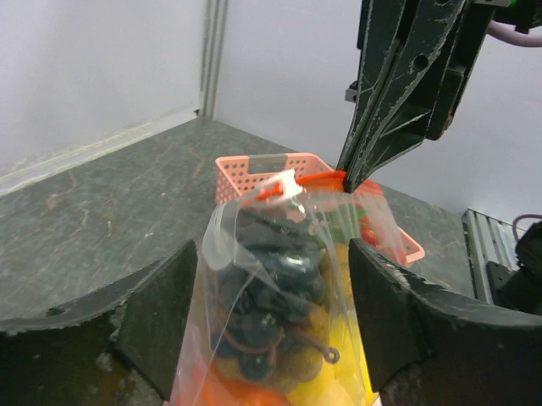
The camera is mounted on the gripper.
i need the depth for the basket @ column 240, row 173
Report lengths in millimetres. 579
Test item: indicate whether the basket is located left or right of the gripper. left
